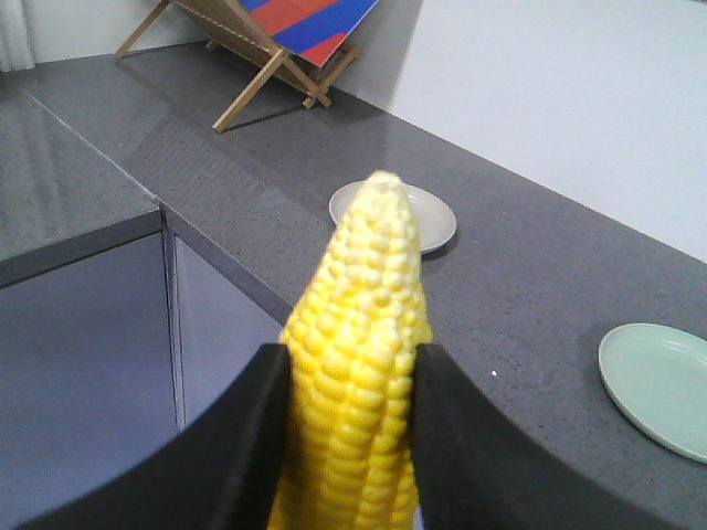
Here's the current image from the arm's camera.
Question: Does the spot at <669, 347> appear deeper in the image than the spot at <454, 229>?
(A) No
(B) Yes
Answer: (A) No

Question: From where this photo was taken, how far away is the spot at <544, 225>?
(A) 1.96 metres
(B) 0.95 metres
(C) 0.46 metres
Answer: (B) 0.95 metres

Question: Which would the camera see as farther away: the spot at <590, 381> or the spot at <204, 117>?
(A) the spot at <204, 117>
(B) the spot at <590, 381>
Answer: (A) the spot at <204, 117>

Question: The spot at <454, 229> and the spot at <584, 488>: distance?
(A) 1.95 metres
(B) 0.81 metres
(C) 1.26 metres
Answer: (B) 0.81 metres

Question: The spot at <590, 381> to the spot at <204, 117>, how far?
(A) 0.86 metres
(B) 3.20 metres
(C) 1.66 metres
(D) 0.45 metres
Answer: (A) 0.86 metres

